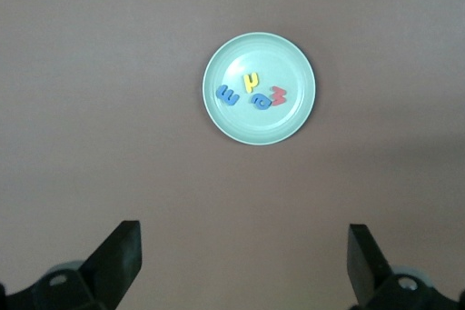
[INFO] the matte round mint-green plate - width (centimeters): 20
